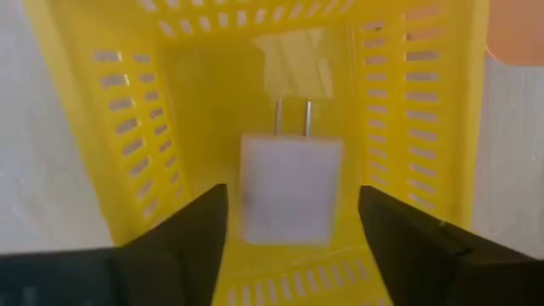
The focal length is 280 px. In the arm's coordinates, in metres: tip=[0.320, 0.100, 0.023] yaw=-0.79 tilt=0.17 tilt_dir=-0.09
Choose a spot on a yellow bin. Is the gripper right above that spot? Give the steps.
Yellow bin: pixel (408, 110)
Spot straight below the gripper: (297, 198)
Gap right in the image: about 0.045 m
Gap up in the image: about 0.034 m
Image right, in the arm's axes = (cos(yaw), sin(yaw)) = (cos(-0.79), sin(-0.79)) = (0.704, -0.710)
Image up, in the arm's axes = (-sin(yaw), cos(yaw)) = (0.710, 0.704)
Move = gap right * image right + gap up * image up = 0.045 * (0.704, -0.710) + 0.034 * (0.710, 0.704) = (0.056, -0.008) m
Goal = tip + move = (0.320, 0.100) + (0.056, -0.008) = (0.376, 0.092) m
Length of the move = sqrt(0.056^2 + (-0.008)^2) = 0.057 m
Lined up (within 0.02 m)? 0.057 >= 0.02, so no
